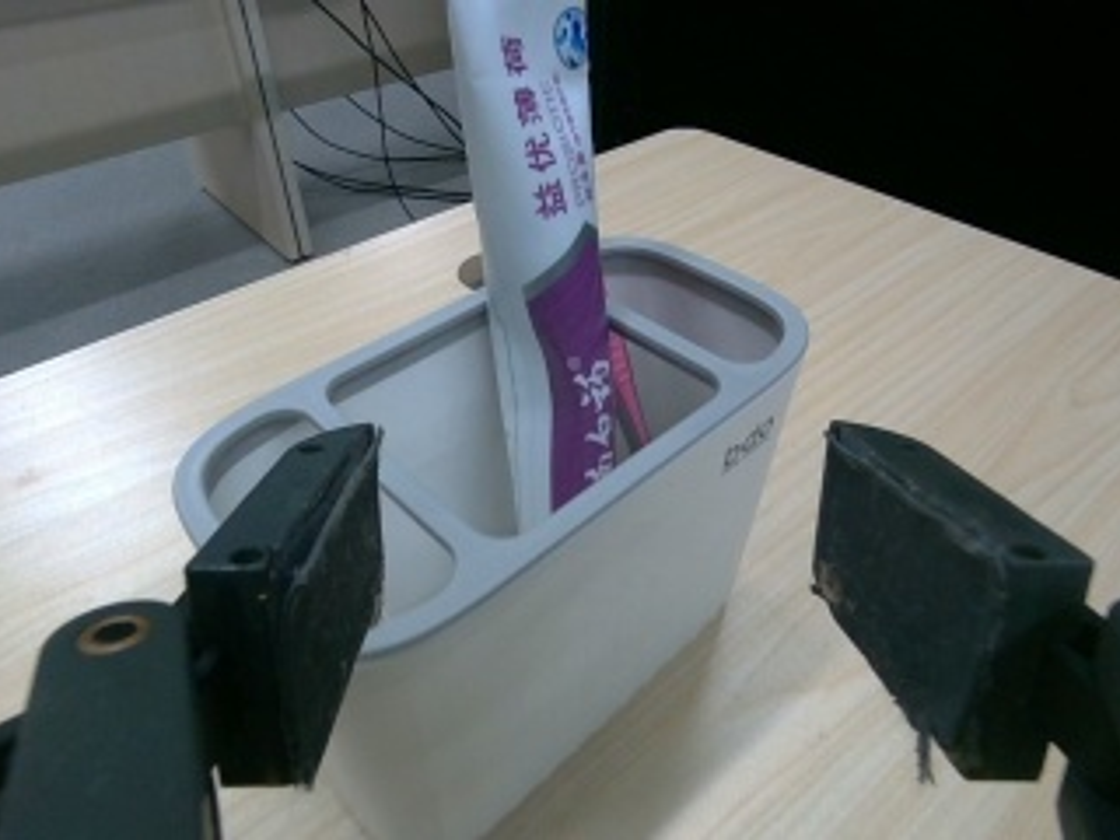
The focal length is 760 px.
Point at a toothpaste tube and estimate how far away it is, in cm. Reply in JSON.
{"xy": [519, 40], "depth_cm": 15.8}
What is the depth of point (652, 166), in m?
0.542
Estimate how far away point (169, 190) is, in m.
2.050
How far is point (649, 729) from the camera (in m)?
0.230
